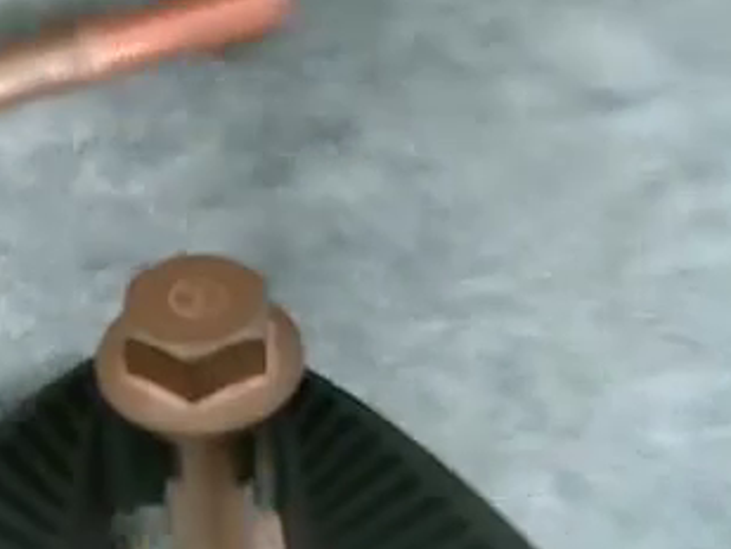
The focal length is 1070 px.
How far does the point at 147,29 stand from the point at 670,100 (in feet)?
0.273

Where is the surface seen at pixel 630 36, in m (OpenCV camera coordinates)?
(0.041, -0.037, 0.168)

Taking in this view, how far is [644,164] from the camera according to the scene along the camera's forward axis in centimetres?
17.7

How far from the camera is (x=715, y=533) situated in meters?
0.208

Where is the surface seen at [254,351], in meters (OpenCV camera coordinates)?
(-0.011, 0.008, 0.107)

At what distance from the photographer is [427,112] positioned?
6.62 inches

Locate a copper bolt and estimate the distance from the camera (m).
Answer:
(197, 337), 0.104 m

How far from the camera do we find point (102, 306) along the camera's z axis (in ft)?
0.567

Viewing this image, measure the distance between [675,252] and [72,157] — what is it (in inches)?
3.95

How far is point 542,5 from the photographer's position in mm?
164

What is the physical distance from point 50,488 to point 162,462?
1.4 cm

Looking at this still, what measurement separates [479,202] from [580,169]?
1.7 centimetres

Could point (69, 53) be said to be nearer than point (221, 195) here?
Yes

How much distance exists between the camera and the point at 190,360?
0.103 meters

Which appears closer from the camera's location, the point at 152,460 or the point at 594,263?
the point at 152,460

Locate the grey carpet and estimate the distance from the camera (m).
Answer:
(644, 98), 0.172 m

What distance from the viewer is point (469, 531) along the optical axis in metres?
0.093

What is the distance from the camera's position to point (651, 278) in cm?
18.5

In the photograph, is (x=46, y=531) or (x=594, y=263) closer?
(x=46, y=531)
